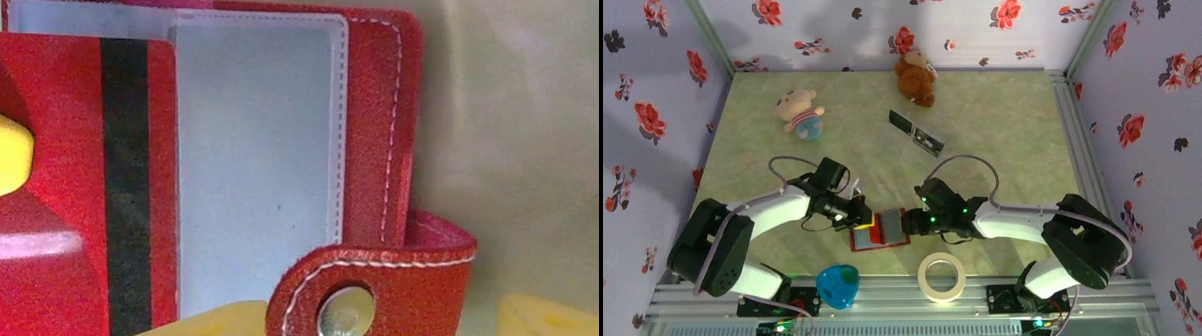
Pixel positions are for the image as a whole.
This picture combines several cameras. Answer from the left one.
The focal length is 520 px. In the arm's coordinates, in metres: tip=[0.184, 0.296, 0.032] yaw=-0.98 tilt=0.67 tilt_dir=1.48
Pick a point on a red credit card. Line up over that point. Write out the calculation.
Red credit card: pixel (59, 237)
Spot straight below the gripper: (383, 321)
Gap right in the picture ≈ -0.089 m
Gap up in the picture ≈ 0.008 m
Picture right, in the arm's axes = (cos(yaw), sin(yaw)) = (cos(-0.98), sin(-0.98)) = (0.557, -0.830)
Picture up, in the arm's axes = (-sin(yaw), cos(yaw)) = (0.830, 0.557)
Move = gap right × picture right + gap up × picture up = -0.089 × (0.557, -0.830) + 0.008 × (0.830, 0.557) = (-0.043, 0.078) m
Goal = tip + move = (0.184, 0.296) + (-0.043, 0.078) = (0.141, 0.374) m
Distance to move = √((-0.043)² + 0.078²) = 0.089 m
Lined up to begin with (within 0.02 m)? 0.089 ≥ 0.02, so no
